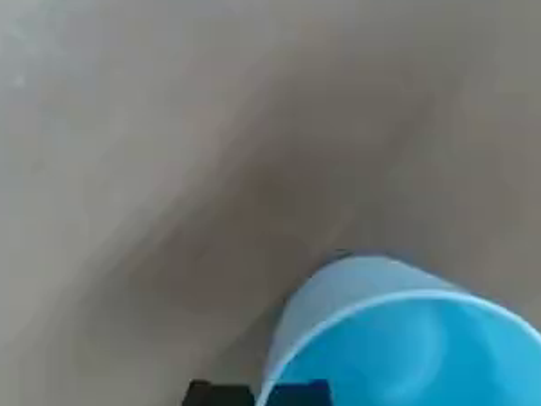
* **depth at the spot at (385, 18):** 21 centimeters
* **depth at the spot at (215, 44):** 21 centimeters
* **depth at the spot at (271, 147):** 21 centimeters
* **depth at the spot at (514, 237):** 23 centimeters
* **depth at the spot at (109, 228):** 22 centimeters
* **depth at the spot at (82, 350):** 23 centimeters
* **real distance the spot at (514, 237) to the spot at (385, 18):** 8 centimeters
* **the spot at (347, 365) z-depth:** 23 centimeters
